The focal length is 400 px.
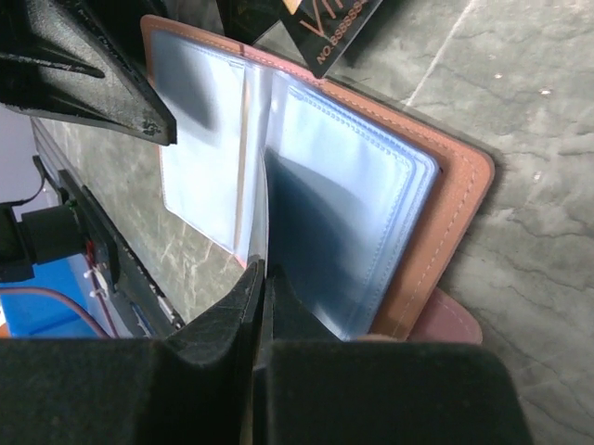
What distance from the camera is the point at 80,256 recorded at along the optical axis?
58.4cm

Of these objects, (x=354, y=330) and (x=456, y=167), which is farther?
(x=354, y=330)

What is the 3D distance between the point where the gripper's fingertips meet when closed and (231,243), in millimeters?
55

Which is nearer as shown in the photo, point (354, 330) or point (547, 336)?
point (547, 336)

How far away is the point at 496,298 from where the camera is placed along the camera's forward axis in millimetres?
106

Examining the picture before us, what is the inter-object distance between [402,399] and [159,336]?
372mm

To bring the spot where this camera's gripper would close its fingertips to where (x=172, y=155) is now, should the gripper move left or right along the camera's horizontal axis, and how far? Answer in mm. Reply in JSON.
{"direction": "left", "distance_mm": 55}

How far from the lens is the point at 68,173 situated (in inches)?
20.25

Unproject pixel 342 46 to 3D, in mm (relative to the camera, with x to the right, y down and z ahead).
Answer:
(12, -49, 111)

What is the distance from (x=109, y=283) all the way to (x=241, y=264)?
1.002ft

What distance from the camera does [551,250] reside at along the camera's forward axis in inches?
3.64

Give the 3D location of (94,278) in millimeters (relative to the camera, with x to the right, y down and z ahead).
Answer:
(-276, 76, 536)

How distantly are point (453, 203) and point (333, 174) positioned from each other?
0.04 m

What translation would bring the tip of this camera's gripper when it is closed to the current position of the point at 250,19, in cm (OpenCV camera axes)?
(-0.7, -9.5, 0.2)

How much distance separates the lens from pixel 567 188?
0.09 metres

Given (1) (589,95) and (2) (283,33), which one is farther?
(2) (283,33)

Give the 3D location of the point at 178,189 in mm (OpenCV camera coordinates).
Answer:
(-65, -18, 220)

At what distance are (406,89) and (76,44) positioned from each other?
13.0 cm

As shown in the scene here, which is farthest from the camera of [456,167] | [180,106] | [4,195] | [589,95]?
[4,195]

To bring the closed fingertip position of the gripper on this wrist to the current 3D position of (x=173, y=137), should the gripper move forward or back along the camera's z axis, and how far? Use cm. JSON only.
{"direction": "forward", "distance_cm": 2.1}

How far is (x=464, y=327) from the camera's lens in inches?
4.49

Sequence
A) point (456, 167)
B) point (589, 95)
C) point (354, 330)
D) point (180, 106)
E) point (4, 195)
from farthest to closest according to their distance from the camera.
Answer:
point (4, 195), point (180, 106), point (354, 330), point (456, 167), point (589, 95)

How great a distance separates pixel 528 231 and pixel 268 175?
9.1 centimetres

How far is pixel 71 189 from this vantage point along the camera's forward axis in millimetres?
483

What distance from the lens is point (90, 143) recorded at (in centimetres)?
39.1

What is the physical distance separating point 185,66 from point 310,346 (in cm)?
16.6

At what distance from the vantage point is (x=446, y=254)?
0.357 feet
